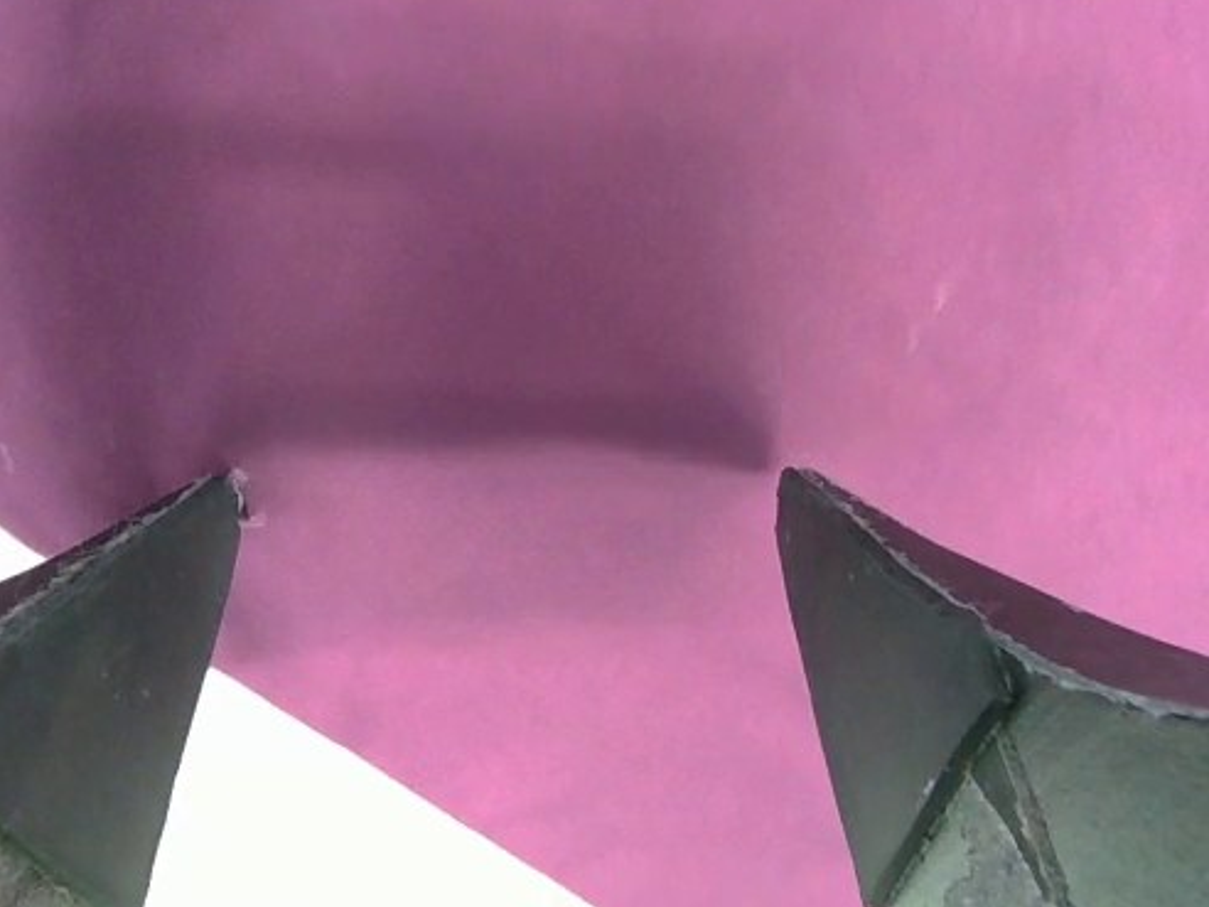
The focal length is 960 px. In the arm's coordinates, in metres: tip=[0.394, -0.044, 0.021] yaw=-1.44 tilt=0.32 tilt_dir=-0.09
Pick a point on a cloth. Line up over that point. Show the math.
Cloth: at (504, 141)
Where the gripper would land: (507, 459)
Error right in the image ≈ 0.000 m
Error up in the image ≈ 0.054 m
Image right, in the arm's axes = (cos(yaw), sin(yaw)) = (cos(-1.44), sin(-1.44)) = (0.130, -0.991)
Image up, in the arm's axes = (-sin(yaw), cos(yaw)) = (0.991, 0.130)
Move = error right · image right + error up · image up = 0.000 · (0.130, -0.991) + 0.054 · (0.991, 0.130) = (0.054, 0.007) m
Goal = tip + move = (0.394, -0.044) + (0.054, 0.007) = (0.448, -0.037) m
Distance to move = √(0.054² + 0.007²) = 0.054 m
Already lined up (within 0.02 m)? 0.054 ≥ 0.02, so no
